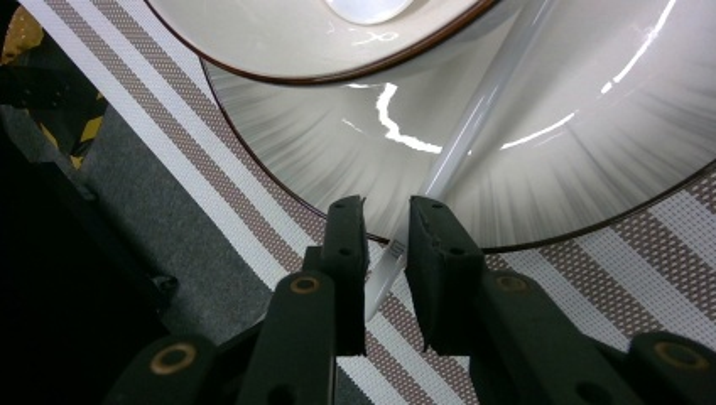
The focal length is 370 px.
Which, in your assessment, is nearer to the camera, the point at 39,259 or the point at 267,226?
the point at 267,226

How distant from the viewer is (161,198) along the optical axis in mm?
1116

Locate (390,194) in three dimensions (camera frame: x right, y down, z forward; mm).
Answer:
(12, -3, 135)

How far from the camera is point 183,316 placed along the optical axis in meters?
1.173

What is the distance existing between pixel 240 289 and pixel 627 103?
1.081m

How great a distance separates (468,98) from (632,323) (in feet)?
0.322

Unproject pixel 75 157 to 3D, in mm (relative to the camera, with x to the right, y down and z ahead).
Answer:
(-970, -155, 1245)

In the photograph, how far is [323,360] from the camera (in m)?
0.052

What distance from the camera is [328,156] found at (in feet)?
0.464

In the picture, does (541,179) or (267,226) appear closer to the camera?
(541,179)

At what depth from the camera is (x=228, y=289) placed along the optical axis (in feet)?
3.540

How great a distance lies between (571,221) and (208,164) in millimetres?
163

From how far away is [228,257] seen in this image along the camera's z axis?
105.4 cm

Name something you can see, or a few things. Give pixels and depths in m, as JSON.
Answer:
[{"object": "plate", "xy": [591, 152], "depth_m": 0.109}, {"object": "chopstick", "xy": [471, 127], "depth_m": 0.127}]

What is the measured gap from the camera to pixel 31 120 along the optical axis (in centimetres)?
130.4

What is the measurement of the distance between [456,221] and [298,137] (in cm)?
7.9

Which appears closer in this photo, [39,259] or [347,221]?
[347,221]

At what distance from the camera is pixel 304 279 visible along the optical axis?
7.1 centimetres
